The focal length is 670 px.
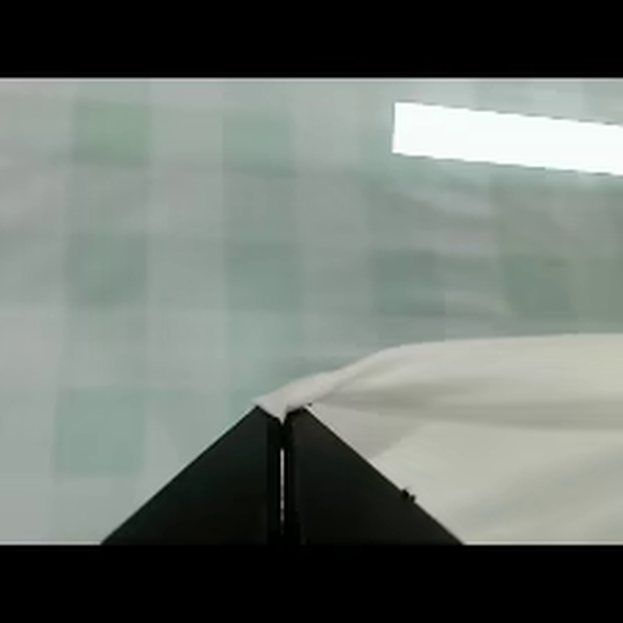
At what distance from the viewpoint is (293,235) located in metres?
0.365

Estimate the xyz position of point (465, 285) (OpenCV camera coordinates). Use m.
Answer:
(0.099, -0.021, 0.376)

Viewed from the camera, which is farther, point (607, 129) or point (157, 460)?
point (607, 129)

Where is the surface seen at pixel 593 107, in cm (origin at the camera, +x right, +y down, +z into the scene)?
(20.0, -14.2, 44.1)

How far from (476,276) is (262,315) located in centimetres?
12.7

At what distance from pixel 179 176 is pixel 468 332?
179mm

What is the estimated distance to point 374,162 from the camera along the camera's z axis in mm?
391

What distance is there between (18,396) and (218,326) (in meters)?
0.099

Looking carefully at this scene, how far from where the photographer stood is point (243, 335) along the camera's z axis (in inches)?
13.32

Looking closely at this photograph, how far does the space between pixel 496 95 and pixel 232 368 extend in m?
0.252

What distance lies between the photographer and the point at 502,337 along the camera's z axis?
36.6 cm

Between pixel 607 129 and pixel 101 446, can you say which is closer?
pixel 101 446

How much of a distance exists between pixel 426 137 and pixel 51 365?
252 millimetres

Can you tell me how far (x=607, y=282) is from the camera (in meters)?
0.393

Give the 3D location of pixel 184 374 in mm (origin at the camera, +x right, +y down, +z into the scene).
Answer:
(-51, 25, 325)

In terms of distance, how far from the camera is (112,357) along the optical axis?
0.321m

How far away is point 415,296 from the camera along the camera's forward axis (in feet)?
1.202

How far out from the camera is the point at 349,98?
1.325 ft

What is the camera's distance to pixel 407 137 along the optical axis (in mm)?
401

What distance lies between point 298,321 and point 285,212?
0.064 m
